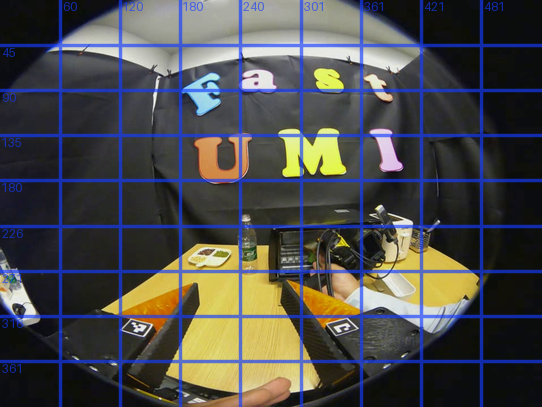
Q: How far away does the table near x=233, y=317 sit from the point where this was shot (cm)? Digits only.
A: 32.7
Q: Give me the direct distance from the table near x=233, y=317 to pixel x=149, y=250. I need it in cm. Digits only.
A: 65.7
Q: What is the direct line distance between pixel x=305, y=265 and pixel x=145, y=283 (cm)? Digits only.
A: 50.4
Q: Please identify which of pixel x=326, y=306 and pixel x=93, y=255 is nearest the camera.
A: pixel x=326, y=306
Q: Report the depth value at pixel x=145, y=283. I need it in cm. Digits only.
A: 41.3
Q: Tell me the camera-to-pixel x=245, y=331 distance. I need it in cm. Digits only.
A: 27.8
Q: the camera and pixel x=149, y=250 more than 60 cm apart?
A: Yes
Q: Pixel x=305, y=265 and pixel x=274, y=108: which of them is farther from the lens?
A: pixel x=274, y=108
